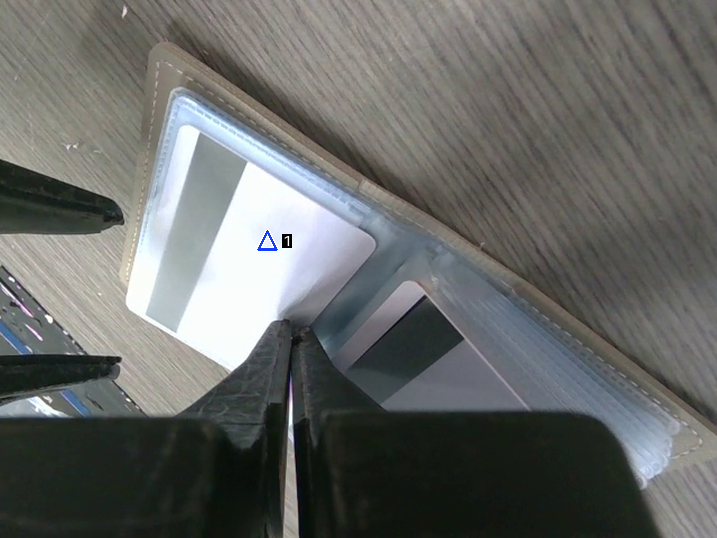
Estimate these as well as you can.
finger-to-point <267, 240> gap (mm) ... 36
